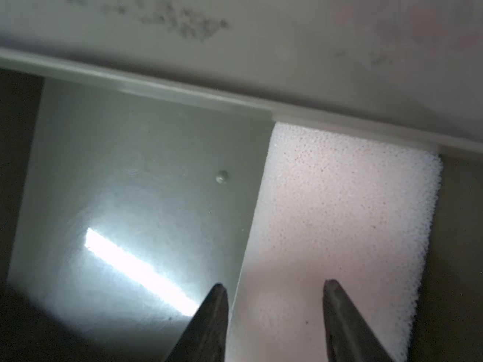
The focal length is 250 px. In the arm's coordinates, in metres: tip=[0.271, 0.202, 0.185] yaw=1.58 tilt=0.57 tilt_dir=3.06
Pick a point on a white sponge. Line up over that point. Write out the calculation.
White sponge: at (341, 217)
Where the gripper would land: (274, 279)
Gap right in the image: about 0.031 m
Gap up in the image: about 0.027 m
Image right, in the arm's axes = (cos(yaw), sin(yaw)) = (cos(1.58), sin(1.58)) = (-0.009, 1.000)
Image up, in the arm's axes = (-sin(yaw), cos(yaw)) = (-1.000, -0.009)
Move = gap right * image right + gap up * image up = 0.031 * (-0.009, 1.000) + 0.027 * (-1.000, -0.009) = (-0.027, 0.031) m
Goal = tip + move = (0.271, 0.202) + (-0.027, 0.031) = (0.244, 0.233) m
Length of the move = sqrt((-0.027)^2 + 0.031^2) = 0.041 m
Lined up before moving (within 0.02 m)? 0.041 >= 0.02, so no
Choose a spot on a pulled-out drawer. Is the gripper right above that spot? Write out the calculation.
Pulled-out drawer: at (128, 187)
Where the gripper would land: (274, 279)
Gap right in the image: about -0.072 m
Gap up in the image: about 0.039 m
Image right, in the arm's axes = (cos(yaw), sin(yaw)) = (cos(1.58), sin(1.58)) = (-0.009, 1.000)
Image up, in the arm's axes = (-sin(yaw), cos(yaw)) = (-1.000, -0.009)
Move = gap right * image right + gap up * image up = -0.072 * (-0.009, 1.000) + 0.039 * (-1.000, -0.009) = (-0.038, -0.072) m
Goal = tip + move = (0.271, 0.202) + (-0.038, -0.072) = (0.233, 0.130) m
Length of the move = sqrt((-0.038)^2 + (-0.072)^2) = 0.081 m
Lined up (within 0.02 m)? 0.081 >= 0.02, so no
